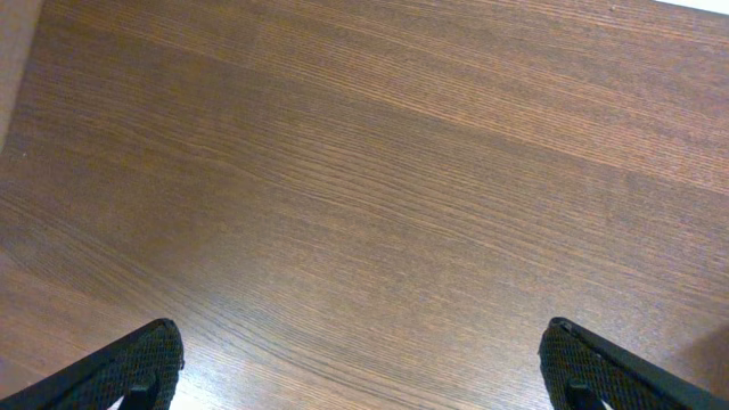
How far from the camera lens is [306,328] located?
1.185 ft

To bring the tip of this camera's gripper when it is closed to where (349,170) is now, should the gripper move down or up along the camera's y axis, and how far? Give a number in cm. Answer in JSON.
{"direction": "up", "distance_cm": 6.9}

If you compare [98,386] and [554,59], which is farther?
[554,59]

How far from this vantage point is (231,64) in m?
0.382

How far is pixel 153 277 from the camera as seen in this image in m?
0.385

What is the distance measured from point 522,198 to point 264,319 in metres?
0.274

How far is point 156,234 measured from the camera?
1.267 feet

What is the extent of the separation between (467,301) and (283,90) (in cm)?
27.4

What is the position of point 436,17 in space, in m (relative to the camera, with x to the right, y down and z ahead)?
(0.068, -0.183, 0.356)

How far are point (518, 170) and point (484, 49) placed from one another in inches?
4.69

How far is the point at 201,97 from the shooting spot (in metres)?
0.385

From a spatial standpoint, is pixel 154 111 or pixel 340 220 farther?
pixel 154 111

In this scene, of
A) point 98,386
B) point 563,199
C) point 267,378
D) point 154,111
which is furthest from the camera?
point 154,111

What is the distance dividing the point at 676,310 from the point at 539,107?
214 millimetres

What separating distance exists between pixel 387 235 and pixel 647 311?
0.239 metres

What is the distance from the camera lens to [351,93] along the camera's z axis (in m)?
0.364

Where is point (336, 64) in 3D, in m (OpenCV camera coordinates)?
(-0.030, -0.141, 0.368)

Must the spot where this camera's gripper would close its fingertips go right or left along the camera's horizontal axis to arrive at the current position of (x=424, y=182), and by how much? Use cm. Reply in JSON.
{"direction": "right", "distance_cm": 5.6}

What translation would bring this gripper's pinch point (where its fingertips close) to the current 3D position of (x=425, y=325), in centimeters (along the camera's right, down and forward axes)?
(5.6, 7.8, 25.1)

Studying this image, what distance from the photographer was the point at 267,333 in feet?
1.202

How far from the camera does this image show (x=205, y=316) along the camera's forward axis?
376 millimetres

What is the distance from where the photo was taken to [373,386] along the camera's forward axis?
351 millimetres

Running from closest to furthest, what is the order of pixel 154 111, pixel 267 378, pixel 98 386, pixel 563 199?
pixel 98 386 → pixel 563 199 → pixel 267 378 → pixel 154 111

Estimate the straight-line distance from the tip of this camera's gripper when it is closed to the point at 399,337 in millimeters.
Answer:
272

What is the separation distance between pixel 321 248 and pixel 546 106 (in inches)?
9.84

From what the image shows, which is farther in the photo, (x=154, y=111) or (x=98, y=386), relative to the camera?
(x=154, y=111)

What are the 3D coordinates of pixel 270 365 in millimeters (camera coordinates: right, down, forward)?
(-95, 157, 365)
